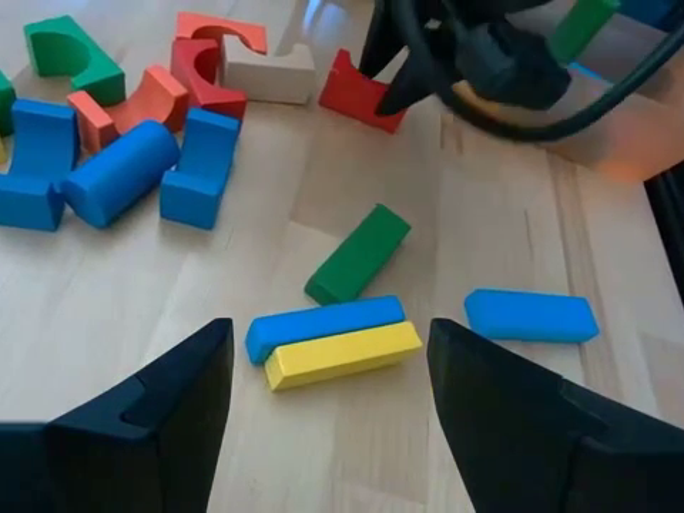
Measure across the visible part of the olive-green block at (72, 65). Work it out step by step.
True size ≈ 6.6 cm
Edges: (32, 24), (112, 105)
Apparent size = √((112 − 32)² + (105 − 24)²) = 114 px
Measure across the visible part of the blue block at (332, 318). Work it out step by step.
True size ≈ 7.8 cm
Edges: (247, 344), (398, 299)
Apparent size = √((398 − 247)² + (344 − 299)²) = 158 px
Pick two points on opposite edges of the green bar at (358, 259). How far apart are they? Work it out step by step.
True size ≈ 2.5 cm
Edges: (340, 244), (375, 274)
Apparent size = √((375 − 340)² + (274 − 244)²) = 46 px
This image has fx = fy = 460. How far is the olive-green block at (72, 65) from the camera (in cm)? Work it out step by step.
Distance = focal length × true size / apparent size = 460 × 6.6 / 114 = 26.6 cm
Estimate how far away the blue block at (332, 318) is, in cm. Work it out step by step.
Distance = focal length × true size / apparent size = 460 × 7.8 / 158 = 22.7 cm
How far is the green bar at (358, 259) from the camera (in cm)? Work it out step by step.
Distance = focal length × true size / apparent size = 460 × 2.5 / 46 = 25.0 cm
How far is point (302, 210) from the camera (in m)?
0.28
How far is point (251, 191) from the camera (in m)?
0.28
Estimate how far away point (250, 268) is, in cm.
24.9
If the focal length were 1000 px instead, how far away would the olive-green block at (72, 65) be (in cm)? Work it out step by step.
Distance = focal length × true size / apparent size = 1000 × 6.6 / 114 = 57.9 cm
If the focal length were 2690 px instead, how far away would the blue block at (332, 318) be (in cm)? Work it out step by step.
Distance = focal length × true size / apparent size = 2690 × 7.8 / 158 = 132.8 cm
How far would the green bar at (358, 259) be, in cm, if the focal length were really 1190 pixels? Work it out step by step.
Distance = focal length × true size / apparent size = 1190 × 2.5 / 46 = 64.7 cm
